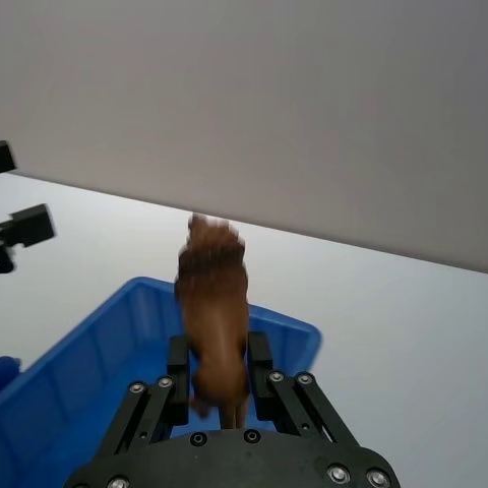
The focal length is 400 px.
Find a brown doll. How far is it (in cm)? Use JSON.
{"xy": [215, 296], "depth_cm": 16.7}
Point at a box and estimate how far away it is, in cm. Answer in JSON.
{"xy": [106, 346], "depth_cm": 34.6}
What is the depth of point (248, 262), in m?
0.52
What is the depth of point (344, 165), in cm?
50.2
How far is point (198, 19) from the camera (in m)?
0.50
